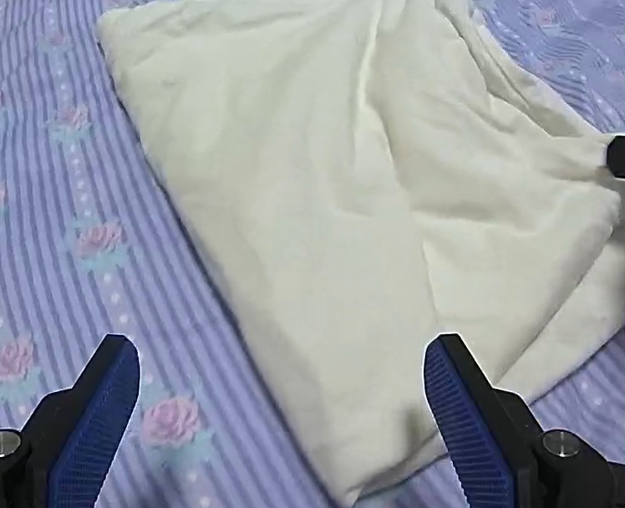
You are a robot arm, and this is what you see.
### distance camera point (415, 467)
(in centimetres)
16.3

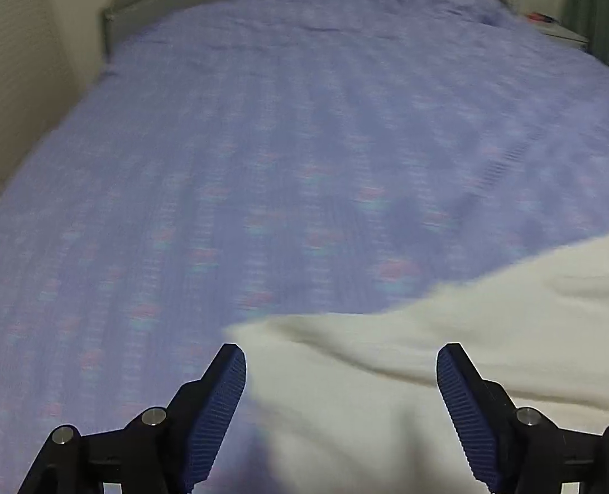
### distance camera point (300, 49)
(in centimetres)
63.1

